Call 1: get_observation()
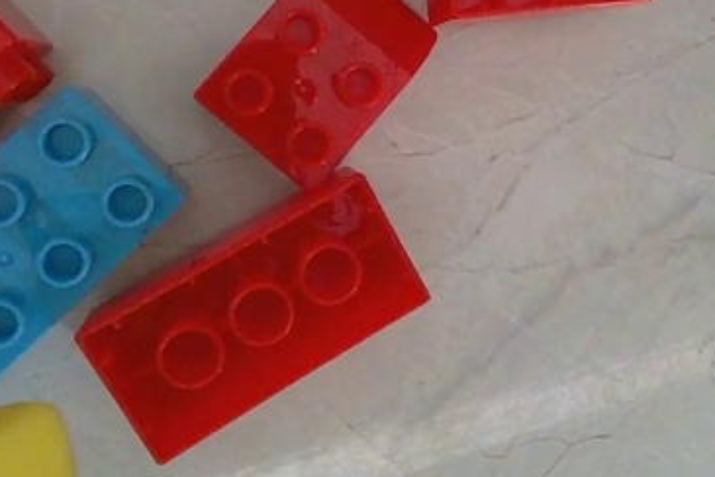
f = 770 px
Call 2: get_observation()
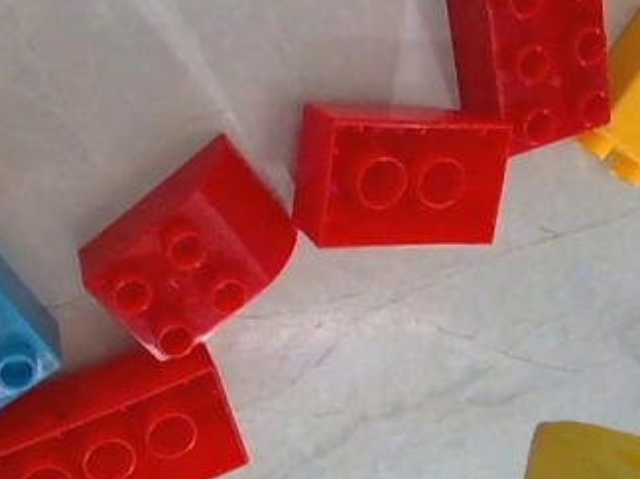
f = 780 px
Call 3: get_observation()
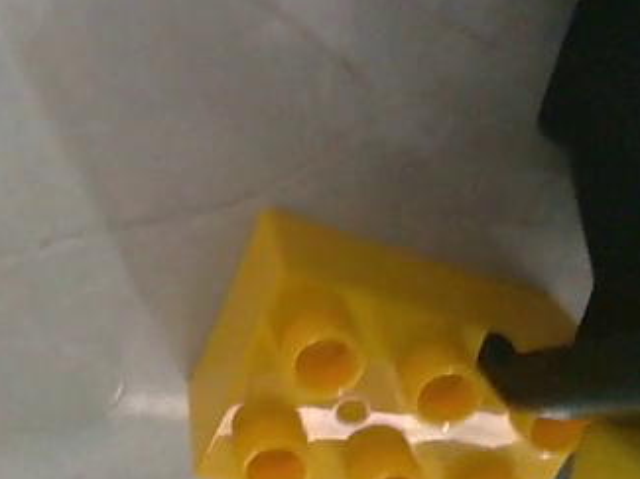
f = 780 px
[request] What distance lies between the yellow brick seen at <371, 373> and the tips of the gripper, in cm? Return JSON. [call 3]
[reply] {"value_cm": 2.0}
